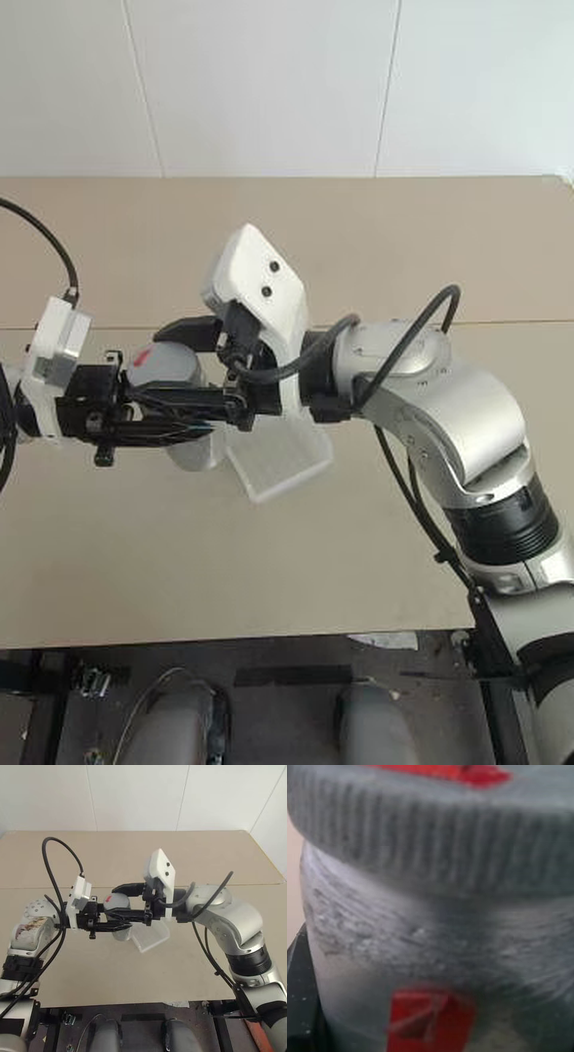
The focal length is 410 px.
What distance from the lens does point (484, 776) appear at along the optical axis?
0.169 ft

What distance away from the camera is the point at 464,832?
0.048 metres

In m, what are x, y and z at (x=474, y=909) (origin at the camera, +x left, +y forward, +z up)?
(-0.006, 0.055, 0.000)

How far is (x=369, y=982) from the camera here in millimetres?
56

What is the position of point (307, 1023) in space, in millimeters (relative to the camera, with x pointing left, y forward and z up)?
(18, 59, -17)

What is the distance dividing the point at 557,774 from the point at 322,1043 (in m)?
0.052

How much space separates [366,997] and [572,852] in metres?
0.033

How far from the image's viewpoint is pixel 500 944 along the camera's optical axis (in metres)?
0.058

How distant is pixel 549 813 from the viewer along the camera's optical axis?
0.047m

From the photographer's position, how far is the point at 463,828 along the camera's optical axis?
47 millimetres

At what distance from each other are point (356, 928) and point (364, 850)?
0.011m

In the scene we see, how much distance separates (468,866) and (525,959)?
1.8cm

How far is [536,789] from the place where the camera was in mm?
50

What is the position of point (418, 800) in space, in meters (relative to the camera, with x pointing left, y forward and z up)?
(0.001, 0.046, 0.013)

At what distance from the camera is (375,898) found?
55 millimetres

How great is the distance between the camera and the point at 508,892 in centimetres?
5.2

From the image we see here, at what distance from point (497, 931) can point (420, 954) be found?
11 millimetres
